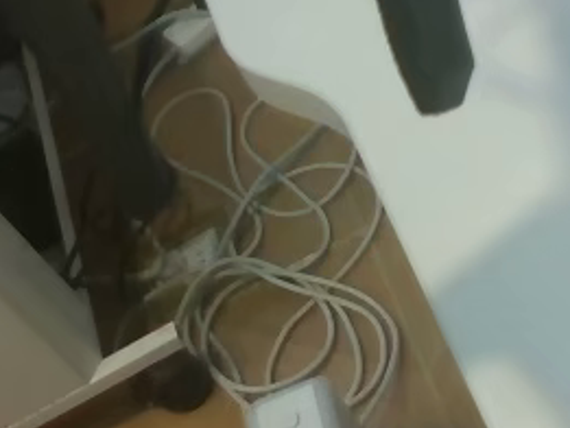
Report the depth value at point x=549, y=378. Give it in mm. A rough figure will do.
~322 mm

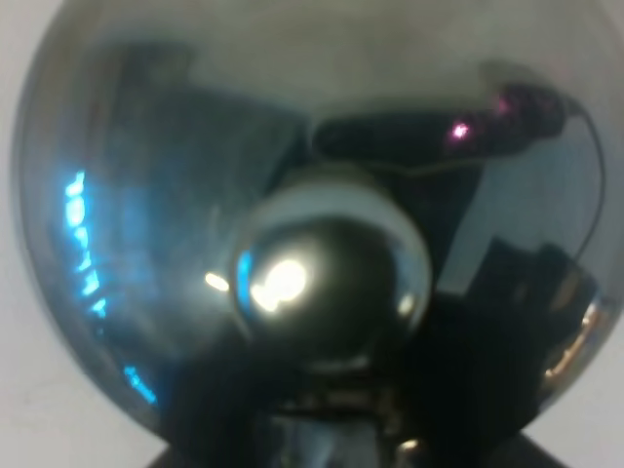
Report the depth value at point x=76, y=434. Give it in mm. A rough figure will do.
~183 mm

